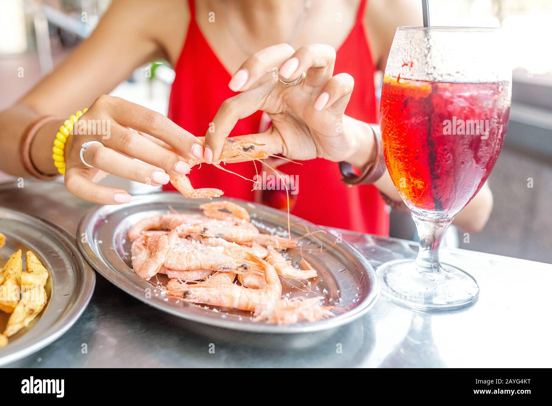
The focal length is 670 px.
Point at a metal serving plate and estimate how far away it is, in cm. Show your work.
Position in the image: (329, 265)
Opposite edges: (77, 241), (378, 289)
Size in pixels = √((378 − 77)² + (289 − 241)²) = 305 px
Physical size ≈ 21.8 cm
Distance = focal length × physical size / size in pixels = 670 × 21.8 / 305 = 47.9 cm
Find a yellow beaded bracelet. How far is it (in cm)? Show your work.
Position in the image: (63, 140)
Opposite edges: (57, 170), (77, 111)
Size in pixels = √((77 − 57)² + (170 − 111)²) = 62 px
Physical size ≈ 5.5 cm
Distance = focal length × physical size / size in pixels = 670 × 5.5 / 62 = 59.4 cm
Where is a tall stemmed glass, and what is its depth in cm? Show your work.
Position in the image: (441, 146)
Opposite edges: (424, 310), (450, 27)
Size in pixels = √((450 − 424)² + (310 − 27)²) = 284 px
Physical size ≈ 18.7 cm
Distance = focal length × physical size / size in pixels = 670 × 18.7 / 284 = 44.1 cm
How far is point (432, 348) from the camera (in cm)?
41.8
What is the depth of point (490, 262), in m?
0.533
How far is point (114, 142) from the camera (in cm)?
49.5
